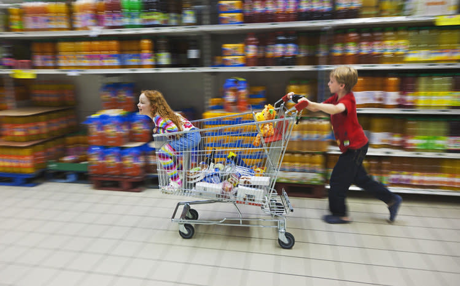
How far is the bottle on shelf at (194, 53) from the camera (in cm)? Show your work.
Endpoints: (194, 40), (193, 67)
Actual size ≈ 32.1 cm
Size in pixels = √((194 − 193)² + (67 − 40)²) = 27 px
Focal length ≈ 330 px
Distance from the camera = focal length × actual size ÷ size in pixels = 330 × 32.1 ÷ 27 = 392.3 cm
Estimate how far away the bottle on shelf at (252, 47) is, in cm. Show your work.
Endpoints: (252, 33), (252, 66)
Actual size ≈ 36.5 cm
Size in pixels = 66 − 33 = 33 px
Distance from the camera = focal length × actual size ÷ size in pixels = 330 × 36.5 ÷ 33 = 365.0 cm
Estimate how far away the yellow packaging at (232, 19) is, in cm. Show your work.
Endpoints: (218, 19), (243, 18)
Actual size ≈ 27.3 cm
Size in pixels = √((243 − 218)² + (19 − 18)²) = 25 px
Distance from the camera = focal length × actual size ÷ size in pixels = 330 × 27.3 ÷ 25 = 360.4 cm
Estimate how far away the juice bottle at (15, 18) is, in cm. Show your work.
Endpoints: (13, 6), (16, 31)
Actual size ≈ 32.4 cm
Size in pixels = √((16 − 13)² + (31 − 6)²) = 25 px
Distance from the camera = focal length × actual size ÷ size in pixels = 330 × 32.4 ÷ 25 = 427.7 cm
